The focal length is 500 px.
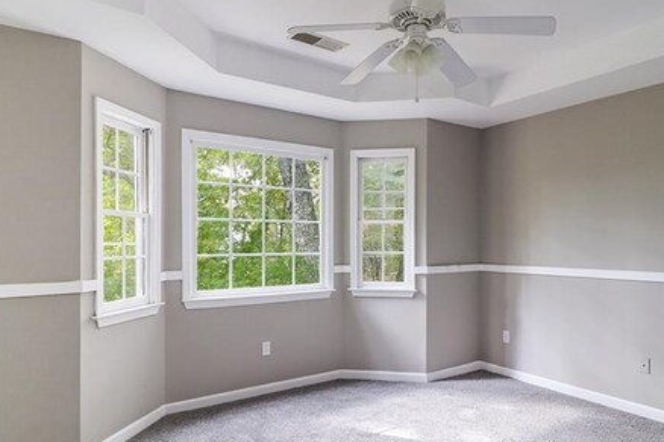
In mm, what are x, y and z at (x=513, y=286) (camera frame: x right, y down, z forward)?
(1728, 629, 4601)

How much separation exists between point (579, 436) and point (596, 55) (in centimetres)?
258

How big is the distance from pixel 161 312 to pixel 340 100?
214cm

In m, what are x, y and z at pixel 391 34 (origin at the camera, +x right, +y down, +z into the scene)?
(0.39, -1.21, 3.23)

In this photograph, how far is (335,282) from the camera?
463 centimetres

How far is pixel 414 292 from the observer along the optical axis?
4529mm

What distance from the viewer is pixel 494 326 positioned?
15.6 ft

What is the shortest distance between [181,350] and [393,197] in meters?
2.28

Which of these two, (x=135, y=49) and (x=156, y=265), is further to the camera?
(x=156, y=265)

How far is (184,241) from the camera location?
3896 mm

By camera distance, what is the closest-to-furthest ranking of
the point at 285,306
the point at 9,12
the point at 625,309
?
the point at 9,12 < the point at 625,309 < the point at 285,306

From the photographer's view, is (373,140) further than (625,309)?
Yes

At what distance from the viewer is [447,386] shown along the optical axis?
14.2ft

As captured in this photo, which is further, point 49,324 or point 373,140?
point 373,140

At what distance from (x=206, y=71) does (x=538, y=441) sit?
3.27m

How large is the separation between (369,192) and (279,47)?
5.48 ft

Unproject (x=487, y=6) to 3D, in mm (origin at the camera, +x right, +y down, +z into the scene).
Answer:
(908, -1246, 2871)

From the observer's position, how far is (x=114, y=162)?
3427 millimetres

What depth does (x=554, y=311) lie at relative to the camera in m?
4.22

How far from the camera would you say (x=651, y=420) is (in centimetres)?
340

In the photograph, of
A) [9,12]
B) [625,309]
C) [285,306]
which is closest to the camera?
[9,12]

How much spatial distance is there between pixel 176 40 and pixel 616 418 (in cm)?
387

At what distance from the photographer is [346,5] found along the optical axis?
2906 millimetres
